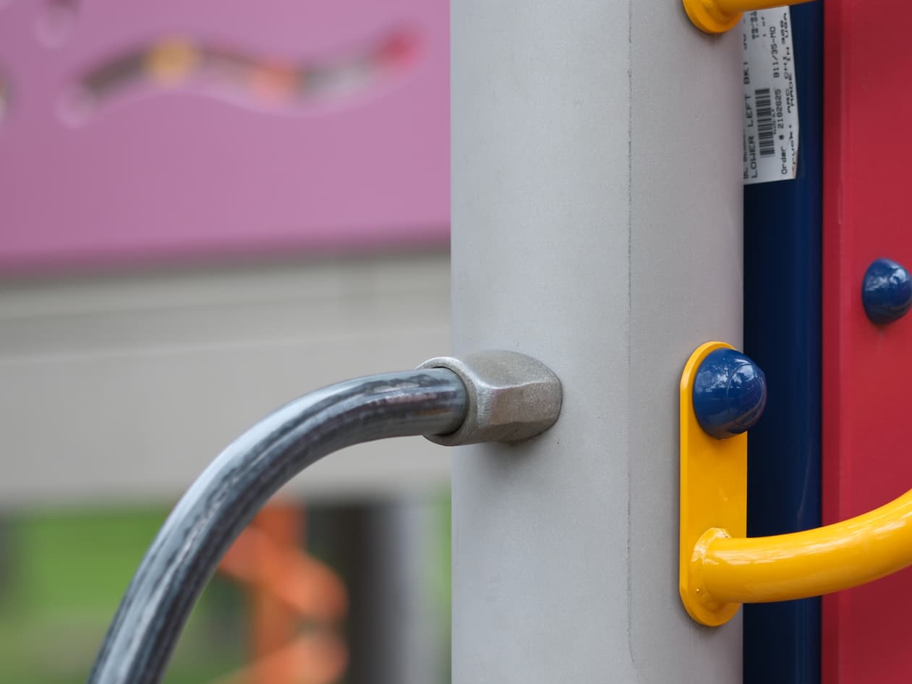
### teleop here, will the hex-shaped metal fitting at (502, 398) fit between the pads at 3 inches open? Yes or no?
yes

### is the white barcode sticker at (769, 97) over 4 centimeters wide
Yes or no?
no

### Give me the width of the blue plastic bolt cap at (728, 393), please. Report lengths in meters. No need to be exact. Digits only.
0.04

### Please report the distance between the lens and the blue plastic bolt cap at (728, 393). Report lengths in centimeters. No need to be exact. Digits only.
88

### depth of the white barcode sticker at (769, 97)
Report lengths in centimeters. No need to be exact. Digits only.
94

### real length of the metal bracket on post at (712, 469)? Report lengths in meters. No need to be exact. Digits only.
0.12

